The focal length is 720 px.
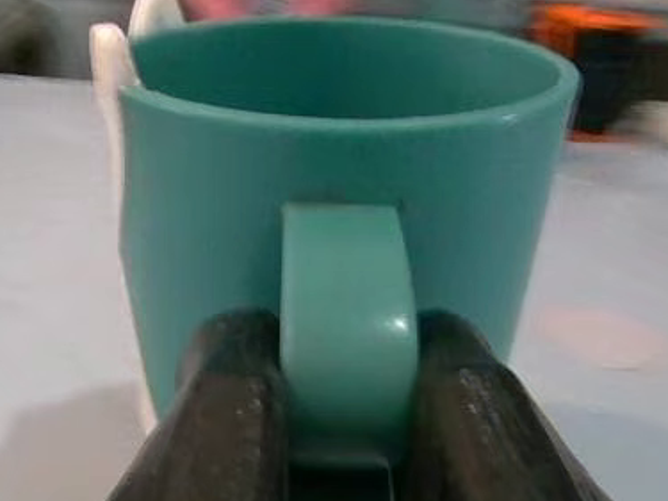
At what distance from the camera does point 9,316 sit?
232mm

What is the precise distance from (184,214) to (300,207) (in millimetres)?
21

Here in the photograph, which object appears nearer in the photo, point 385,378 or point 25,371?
point 385,378

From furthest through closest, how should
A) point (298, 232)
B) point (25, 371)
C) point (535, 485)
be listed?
point (25, 371)
point (298, 232)
point (535, 485)

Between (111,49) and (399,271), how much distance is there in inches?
2.66

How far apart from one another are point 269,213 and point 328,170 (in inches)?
0.40

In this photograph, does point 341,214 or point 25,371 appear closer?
point 341,214

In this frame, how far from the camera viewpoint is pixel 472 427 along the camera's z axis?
67 mm

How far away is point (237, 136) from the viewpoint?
95mm

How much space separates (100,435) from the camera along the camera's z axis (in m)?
0.184

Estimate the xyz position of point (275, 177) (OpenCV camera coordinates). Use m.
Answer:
(-0.008, -0.010, 0.096)

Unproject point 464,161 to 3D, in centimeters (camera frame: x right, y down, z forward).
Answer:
(1.7, -1.2, 10.0)

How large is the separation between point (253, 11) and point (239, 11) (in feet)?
0.035

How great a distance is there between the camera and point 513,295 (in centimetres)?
13.2

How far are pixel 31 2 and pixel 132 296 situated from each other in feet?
2.871

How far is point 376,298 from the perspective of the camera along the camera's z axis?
0.081 metres

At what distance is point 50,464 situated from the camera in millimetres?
171

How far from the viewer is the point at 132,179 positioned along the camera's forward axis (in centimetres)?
11.5

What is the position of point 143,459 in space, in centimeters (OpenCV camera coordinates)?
(-1.8, 1.9, 6.4)

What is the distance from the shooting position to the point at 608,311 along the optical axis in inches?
11.69

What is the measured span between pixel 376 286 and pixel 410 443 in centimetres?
1.8

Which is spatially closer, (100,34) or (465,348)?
(465,348)

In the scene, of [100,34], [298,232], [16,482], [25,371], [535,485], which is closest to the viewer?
[535,485]
